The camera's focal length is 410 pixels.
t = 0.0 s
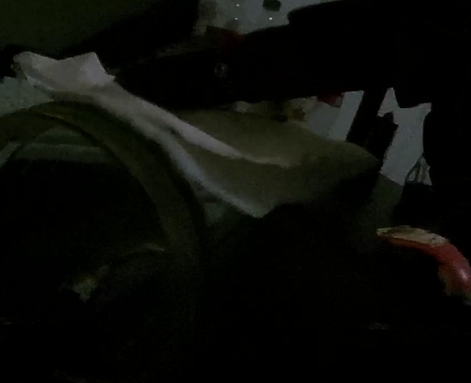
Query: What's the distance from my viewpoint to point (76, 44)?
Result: 54.8 cm
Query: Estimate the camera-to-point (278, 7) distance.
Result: 69.6 cm
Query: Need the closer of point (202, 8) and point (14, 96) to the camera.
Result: Point (14, 96)
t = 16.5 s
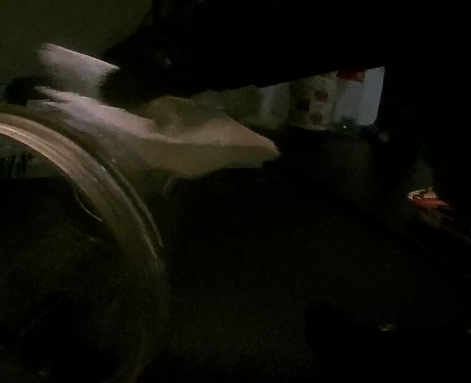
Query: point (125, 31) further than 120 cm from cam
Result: No
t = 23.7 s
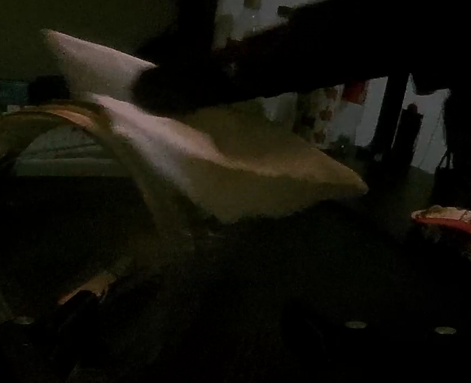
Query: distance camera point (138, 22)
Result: 61.1 cm
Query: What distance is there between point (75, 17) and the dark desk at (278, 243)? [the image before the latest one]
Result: 48.0 cm
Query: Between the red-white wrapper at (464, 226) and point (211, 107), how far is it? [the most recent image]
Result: 28.9 cm
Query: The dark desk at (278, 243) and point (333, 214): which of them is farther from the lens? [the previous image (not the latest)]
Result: Point (333, 214)
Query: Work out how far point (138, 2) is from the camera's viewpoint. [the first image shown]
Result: 57.4 cm
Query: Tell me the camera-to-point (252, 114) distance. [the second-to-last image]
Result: 64.5 cm
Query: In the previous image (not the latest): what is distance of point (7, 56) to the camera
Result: 51.9 cm
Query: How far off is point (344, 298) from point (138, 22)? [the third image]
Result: 54.3 cm
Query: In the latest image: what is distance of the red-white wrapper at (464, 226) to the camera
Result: 33.4 cm
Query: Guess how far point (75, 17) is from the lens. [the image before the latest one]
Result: 54.8 cm
